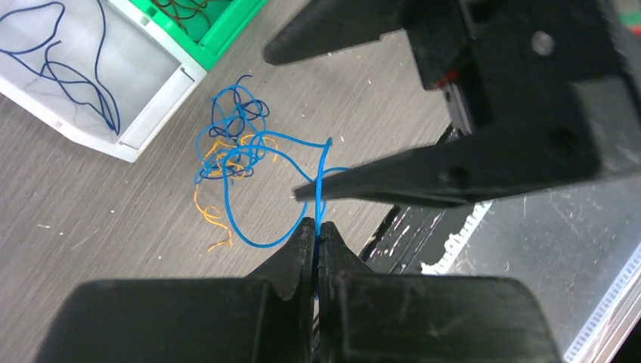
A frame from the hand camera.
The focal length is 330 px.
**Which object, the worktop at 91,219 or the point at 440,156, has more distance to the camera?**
The worktop at 91,219

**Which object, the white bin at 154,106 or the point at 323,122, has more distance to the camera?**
The point at 323,122

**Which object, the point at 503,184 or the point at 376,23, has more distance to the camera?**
The point at 376,23

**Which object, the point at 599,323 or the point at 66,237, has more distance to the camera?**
The point at 599,323

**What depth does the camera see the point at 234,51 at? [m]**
0.364 m

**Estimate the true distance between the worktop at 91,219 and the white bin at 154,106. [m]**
0.153 m

